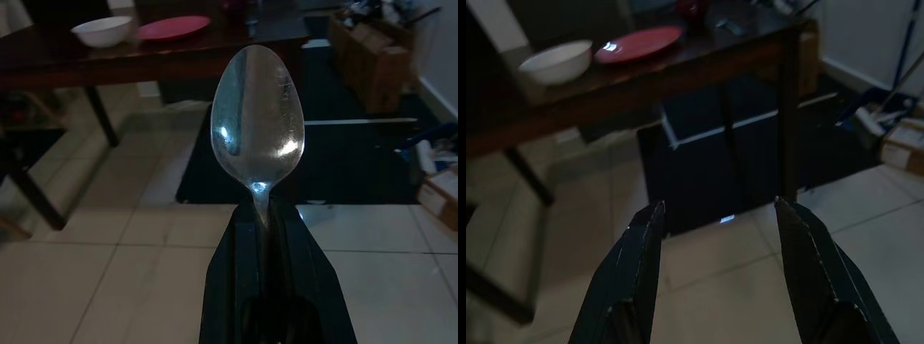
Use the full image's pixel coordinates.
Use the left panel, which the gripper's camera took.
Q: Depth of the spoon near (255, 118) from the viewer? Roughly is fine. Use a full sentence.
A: The estimated depth of the spoon near (255, 118) from the camera is 115 millimetres.
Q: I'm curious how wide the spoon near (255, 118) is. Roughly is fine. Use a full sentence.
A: The physical width of the spoon near (255, 118) comes out to 37 millimetres.
